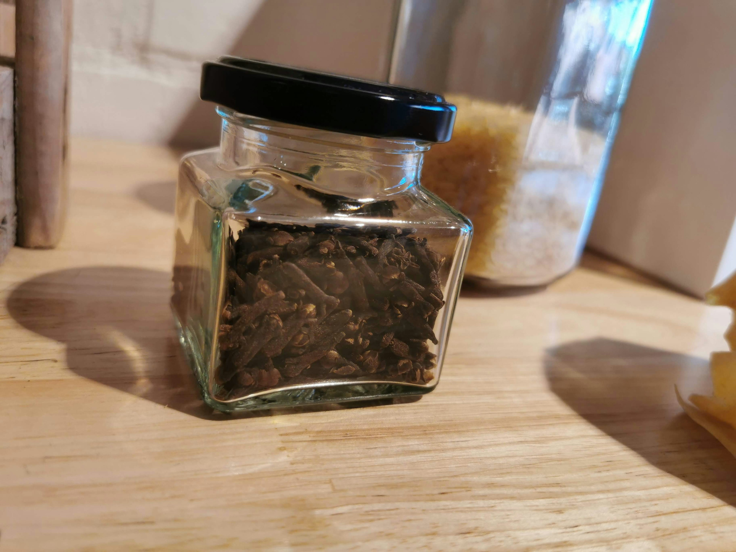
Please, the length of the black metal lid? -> 2.0 inches
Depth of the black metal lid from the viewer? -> 6.5 inches
